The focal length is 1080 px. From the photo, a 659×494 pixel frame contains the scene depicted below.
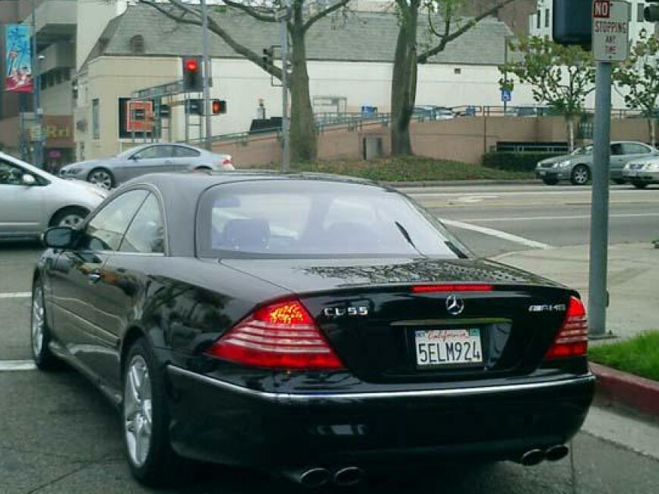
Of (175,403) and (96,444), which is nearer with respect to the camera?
(175,403)

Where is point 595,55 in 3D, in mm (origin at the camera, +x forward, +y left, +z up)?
(8310, -2028, 1458)

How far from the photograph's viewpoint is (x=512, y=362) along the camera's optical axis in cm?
477

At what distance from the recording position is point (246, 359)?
4.47 metres

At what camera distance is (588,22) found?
27.6ft

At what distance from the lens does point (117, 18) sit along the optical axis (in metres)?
62.6

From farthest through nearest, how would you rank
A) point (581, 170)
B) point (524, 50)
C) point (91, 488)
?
1. point (524, 50)
2. point (581, 170)
3. point (91, 488)

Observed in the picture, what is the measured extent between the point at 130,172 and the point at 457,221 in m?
12.6

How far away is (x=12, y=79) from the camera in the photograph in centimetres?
5106

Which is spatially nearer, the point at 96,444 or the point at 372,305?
the point at 372,305

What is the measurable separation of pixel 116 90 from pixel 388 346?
57.0 m

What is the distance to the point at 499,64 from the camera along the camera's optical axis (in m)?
67.9

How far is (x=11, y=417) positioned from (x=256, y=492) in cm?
208

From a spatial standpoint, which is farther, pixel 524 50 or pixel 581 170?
pixel 524 50

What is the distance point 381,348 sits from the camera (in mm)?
4502

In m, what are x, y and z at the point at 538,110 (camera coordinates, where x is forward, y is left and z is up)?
(56.89, -10.92, 7.13)

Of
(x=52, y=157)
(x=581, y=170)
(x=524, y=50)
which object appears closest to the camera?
(x=581, y=170)

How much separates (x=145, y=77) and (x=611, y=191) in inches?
1413

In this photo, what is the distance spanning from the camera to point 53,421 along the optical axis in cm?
649

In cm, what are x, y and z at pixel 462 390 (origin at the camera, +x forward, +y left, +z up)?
(454, -55, -60)

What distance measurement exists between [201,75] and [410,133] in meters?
15.9

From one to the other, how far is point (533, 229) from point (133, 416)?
46.1ft

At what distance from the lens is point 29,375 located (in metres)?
7.77
